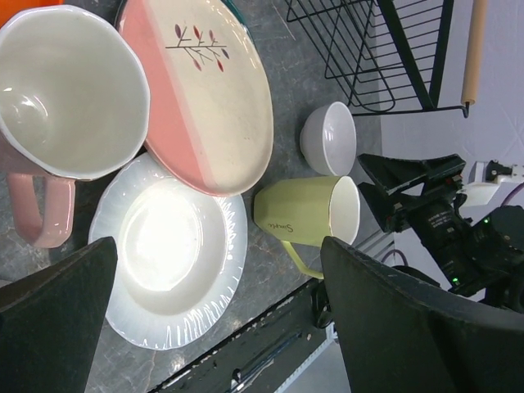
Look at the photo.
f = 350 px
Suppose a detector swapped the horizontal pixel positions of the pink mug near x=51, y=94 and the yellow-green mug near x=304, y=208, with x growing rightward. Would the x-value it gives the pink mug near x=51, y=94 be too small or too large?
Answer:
Too large
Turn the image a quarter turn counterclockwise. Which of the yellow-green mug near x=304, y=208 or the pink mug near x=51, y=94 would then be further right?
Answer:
The yellow-green mug
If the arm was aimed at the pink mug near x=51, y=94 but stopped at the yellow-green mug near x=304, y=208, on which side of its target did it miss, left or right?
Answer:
Right
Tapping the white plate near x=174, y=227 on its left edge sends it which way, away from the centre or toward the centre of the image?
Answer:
Toward the centre
